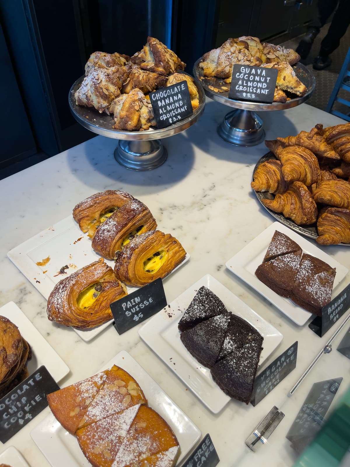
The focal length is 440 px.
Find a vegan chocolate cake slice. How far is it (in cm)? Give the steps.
Position in the image: (238, 371)
Edge pixels: (227, 395), (253, 341)
Apparent size = √((253 − 227)² + (395 − 341)²) = 60 px
Physical size ≈ 9.7 cm
Depth = focal length × physical size ÷ apparent size = 440 × 9.7 ÷ 60 = 71.1 cm
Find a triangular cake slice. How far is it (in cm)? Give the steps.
Position in the image: (114, 396)
Edge pixels: (78, 427), (134, 379)
Apparent size = √((134 − 78)² + (427 − 379)²) = 74 px
Physical size ≈ 11.3 cm
Depth = focal length × physical size ÷ apparent size = 440 × 11.3 ÷ 74 = 67.2 cm
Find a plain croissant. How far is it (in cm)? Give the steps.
Position in the image: (295, 204)
Edge pixels: (262, 199), (317, 210)
Apparent size = √((317 − 262)² + (210 − 199)²) = 56 px
Physical size ≈ 12.0 cm
Depth = focal length × physical size ÷ apparent size = 440 × 12.0 ÷ 56 = 94.3 cm
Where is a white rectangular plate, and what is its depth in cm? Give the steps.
Position in the image: (59, 255)
Edge pixels: (25, 241), (129, 293)
Apparent size = √((129 − 25)² + (293 − 241)²) = 116 px
Physical size ≈ 23.3 cm
Depth = focal length × physical size ÷ apparent size = 440 × 23.3 ÷ 116 = 88.4 cm
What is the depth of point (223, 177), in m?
1.13
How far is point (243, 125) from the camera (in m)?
1.21
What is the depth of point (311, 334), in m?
0.83
